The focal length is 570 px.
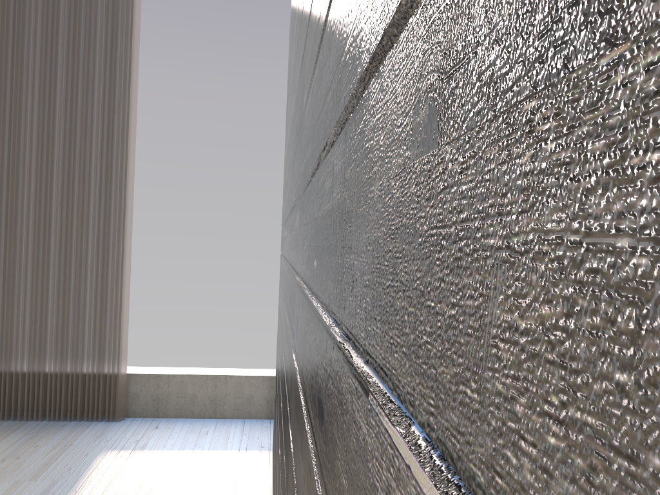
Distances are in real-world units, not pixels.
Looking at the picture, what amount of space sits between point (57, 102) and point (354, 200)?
11.2 feet

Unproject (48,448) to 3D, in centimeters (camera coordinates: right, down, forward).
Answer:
(-138, 99, 281)

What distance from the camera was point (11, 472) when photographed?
8.25 feet

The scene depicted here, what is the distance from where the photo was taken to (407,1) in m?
0.19

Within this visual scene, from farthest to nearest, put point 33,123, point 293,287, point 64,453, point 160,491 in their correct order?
point 33,123 > point 64,453 > point 160,491 > point 293,287

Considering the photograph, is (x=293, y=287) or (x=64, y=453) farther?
(x=64, y=453)

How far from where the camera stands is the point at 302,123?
0.92 meters

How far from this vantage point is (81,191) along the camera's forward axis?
323 centimetres

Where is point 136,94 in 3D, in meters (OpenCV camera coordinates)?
(-1.11, -0.88, 3.30)

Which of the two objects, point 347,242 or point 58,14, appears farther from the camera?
point 58,14

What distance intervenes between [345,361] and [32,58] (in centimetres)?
353

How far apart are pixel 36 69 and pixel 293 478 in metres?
3.21

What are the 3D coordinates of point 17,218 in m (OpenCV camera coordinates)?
(-1.75, -0.16, 3.21)

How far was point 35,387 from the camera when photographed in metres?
3.21

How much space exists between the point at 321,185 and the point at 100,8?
329 centimetres

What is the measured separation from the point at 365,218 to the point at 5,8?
12.1 feet

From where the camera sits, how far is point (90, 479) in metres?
2.48

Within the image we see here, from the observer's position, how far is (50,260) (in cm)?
323

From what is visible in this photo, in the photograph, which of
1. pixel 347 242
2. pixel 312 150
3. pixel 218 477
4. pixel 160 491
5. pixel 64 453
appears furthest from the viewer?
pixel 64 453

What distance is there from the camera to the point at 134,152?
10.8 feet

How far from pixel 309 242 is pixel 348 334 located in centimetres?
32

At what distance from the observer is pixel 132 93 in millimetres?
3263
